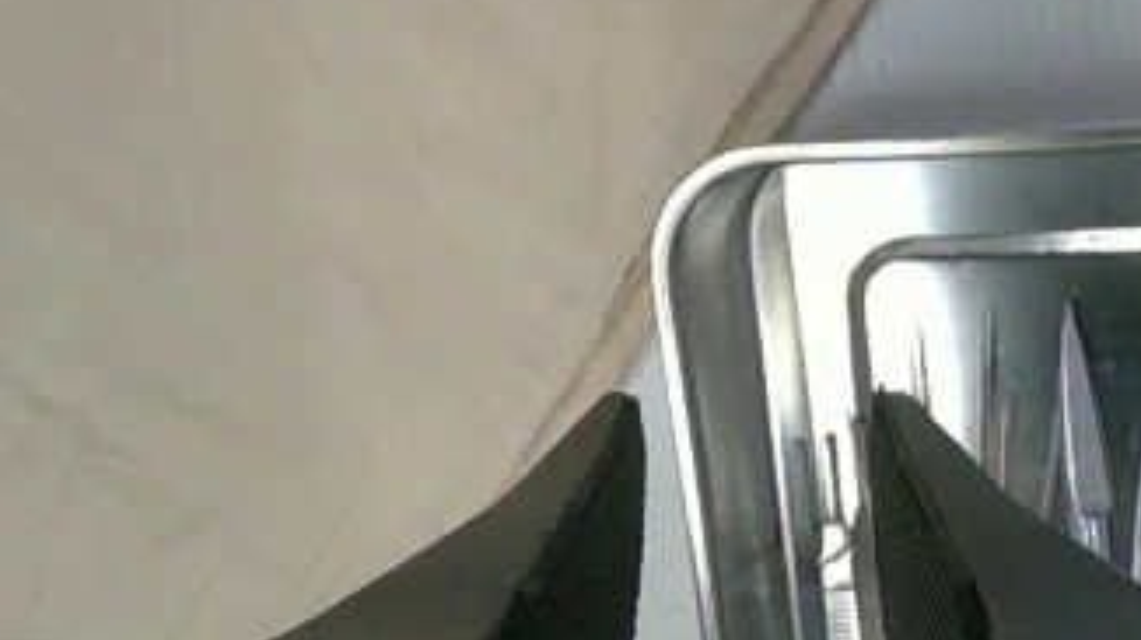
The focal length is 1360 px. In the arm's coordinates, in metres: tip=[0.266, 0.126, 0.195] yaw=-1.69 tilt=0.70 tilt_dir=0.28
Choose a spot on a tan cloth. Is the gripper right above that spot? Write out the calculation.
Tan cloth: at (169, 159)
Where the gripper would land: (1001, 171)
Gap right in the image ≈ -0.236 m
Gap up in the image ≈ -0.009 m
Image right, in the arm's axes = (cos(yaw), sin(yaw)) = (cos(-1.69), sin(-1.69)) = (-0.119, -0.993)
Image up, in the arm's axes = (-sin(yaw), cos(yaw)) = (0.993, -0.119)
Move = gap right * image right + gap up * image up = -0.236 * (-0.119, -0.993) + (-0.009) * (0.993, -0.119) = (0.019, 0.235) m
New position = tip + move = (0.266, 0.126) + (0.019, 0.235) = (0.285, 0.361) m
Length of the move = sqrt(0.019^2 + 0.235^2) = 0.236 m
Lined up (within 0.02 m)? 0.236 >= 0.02, so no
